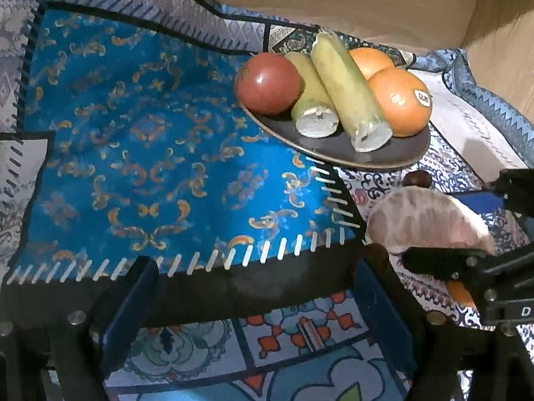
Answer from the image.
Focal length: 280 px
Do you know how wide the red tomato is, in meters? Just the number.
Answer: 0.047
depth from camera for the red tomato
Use meters. Just the number.
Answer: 0.195
Compute the depth of the dark plate in camera coordinates. Use meters. Just the number.
Answer: 0.217
